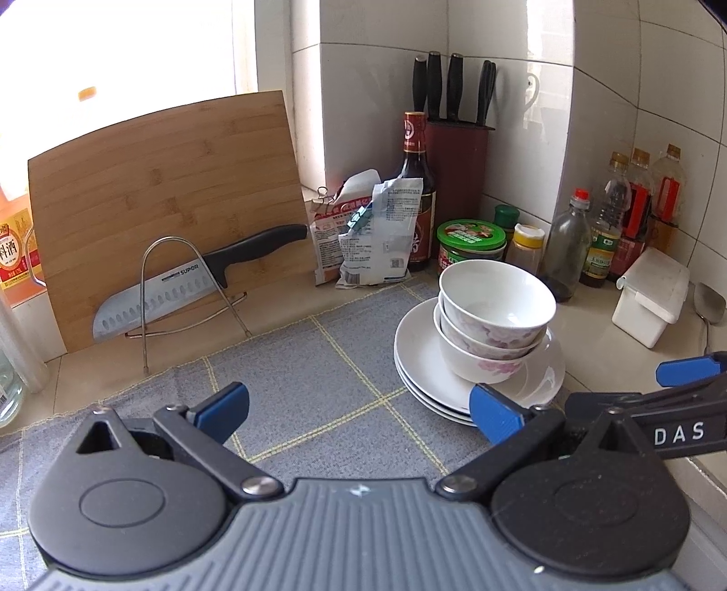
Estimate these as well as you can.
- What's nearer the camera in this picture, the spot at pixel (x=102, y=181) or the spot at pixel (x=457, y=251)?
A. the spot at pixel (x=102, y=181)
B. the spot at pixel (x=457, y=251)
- A. the spot at pixel (x=102, y=181)
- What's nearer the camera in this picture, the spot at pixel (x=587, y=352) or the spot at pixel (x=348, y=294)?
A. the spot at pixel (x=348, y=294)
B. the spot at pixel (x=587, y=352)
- B. the spot at pixel (x=587, y=352)
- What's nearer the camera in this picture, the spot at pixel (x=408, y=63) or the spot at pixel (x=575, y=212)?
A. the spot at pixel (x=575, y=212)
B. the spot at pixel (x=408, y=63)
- A. the spot at pixel (x=575, y=212)
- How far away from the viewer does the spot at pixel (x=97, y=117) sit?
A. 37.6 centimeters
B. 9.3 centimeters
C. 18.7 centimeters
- A. 37.6 centimeters
